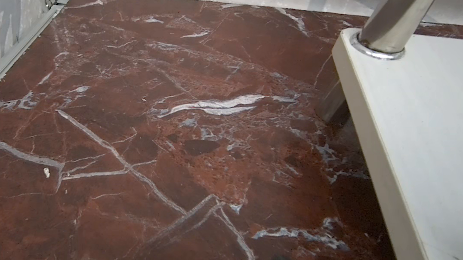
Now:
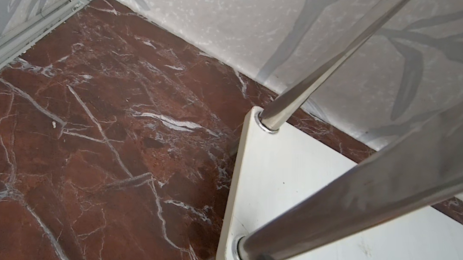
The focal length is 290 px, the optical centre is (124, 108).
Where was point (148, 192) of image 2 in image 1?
[220, 230]
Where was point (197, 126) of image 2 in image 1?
[258, 98]
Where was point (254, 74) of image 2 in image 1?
[305, 4]
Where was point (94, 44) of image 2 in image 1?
[82, 46]
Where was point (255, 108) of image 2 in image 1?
[346, 35]
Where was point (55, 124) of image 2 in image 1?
[49, 171]
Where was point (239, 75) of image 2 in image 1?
[286, 12]
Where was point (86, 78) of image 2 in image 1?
[81, 91]
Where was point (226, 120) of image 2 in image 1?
[296, 74]
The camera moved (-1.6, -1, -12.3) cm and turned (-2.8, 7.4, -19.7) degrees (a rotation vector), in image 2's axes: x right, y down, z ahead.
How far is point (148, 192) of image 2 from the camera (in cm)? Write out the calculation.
In image 1: (220, 230)
Lens distortion: small, but non-square pixels can throw off triangulation
Depth ≈ 31.9 cm
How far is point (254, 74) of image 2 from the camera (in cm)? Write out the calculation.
In image 1: (305, 4)
Lens distortion: small, but non-square pixels can throw off triangulation
Depth ≈ 54.4 cm
